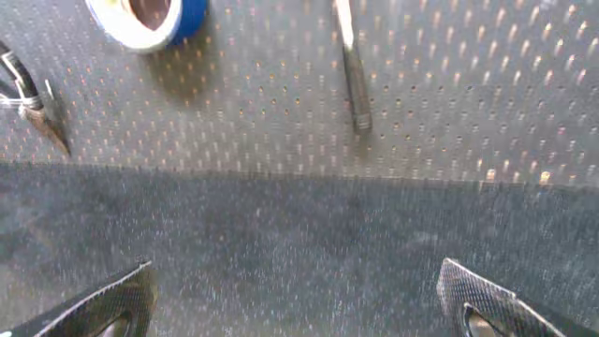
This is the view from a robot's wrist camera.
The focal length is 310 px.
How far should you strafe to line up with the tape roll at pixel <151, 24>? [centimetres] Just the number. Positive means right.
-17.3
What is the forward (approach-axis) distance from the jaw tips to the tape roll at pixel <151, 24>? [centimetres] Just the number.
27.3
